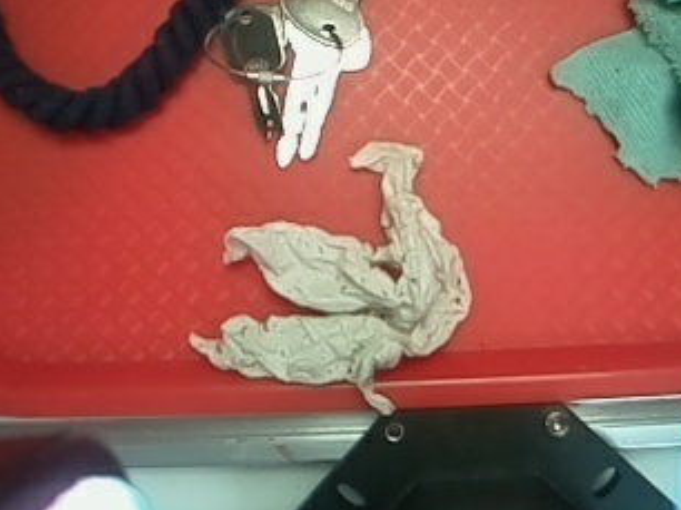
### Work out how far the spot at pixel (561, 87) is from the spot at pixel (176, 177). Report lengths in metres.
0.152 metres

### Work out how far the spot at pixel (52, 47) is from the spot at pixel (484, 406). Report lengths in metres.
0.216 metres

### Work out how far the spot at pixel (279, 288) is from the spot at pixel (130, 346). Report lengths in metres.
0.063 metres

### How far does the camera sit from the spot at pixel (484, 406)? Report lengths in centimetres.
25.7 centimetres

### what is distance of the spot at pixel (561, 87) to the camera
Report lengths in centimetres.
27.4 centimetres

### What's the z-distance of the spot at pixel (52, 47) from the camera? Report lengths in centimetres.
29.5 centimetres

